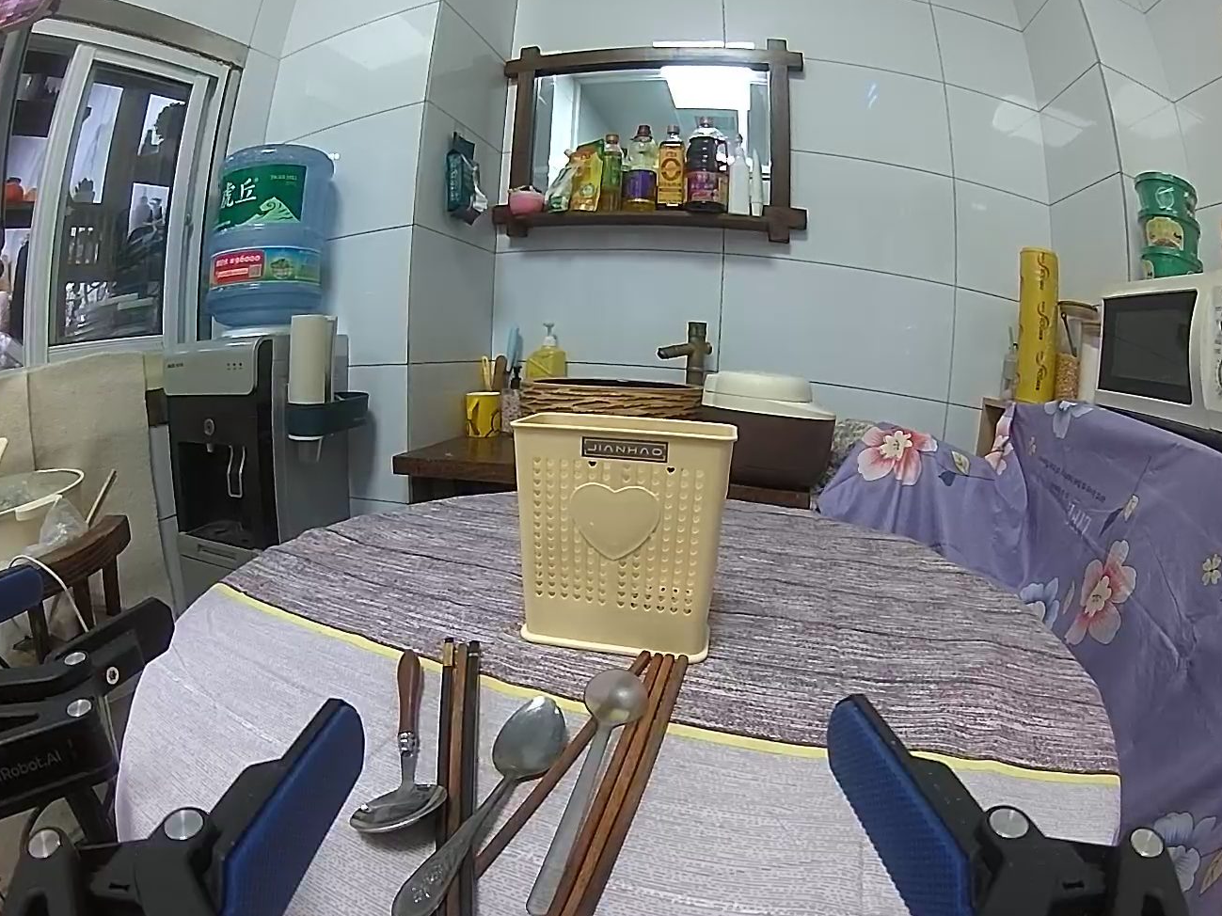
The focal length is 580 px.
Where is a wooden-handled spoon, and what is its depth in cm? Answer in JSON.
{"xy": [404, 758], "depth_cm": 27.4}
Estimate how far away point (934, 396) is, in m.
1.215
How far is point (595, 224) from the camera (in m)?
1.286
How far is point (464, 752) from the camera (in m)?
0.278
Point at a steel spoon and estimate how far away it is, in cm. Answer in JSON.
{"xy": [491, 800], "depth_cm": 24.1}
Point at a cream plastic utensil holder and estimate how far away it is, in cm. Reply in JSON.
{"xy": [625, 537], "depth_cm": 36.7}
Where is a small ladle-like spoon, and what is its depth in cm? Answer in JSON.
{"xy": [590, 777], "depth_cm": 27.2}
